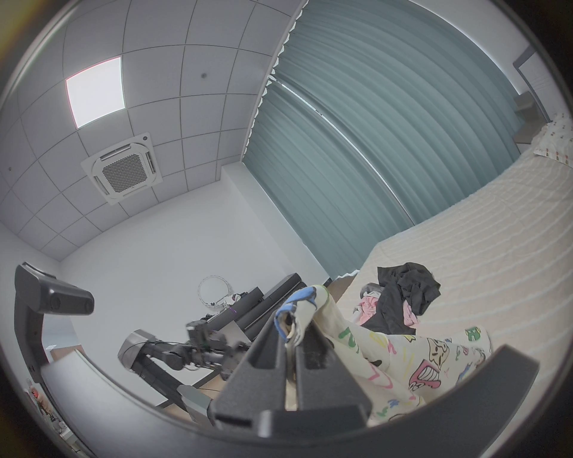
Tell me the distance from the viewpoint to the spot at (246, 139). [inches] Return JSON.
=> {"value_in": 100.1}
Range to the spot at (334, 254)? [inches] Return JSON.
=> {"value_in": 92.7}
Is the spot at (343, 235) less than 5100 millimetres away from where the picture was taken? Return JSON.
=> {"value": true}
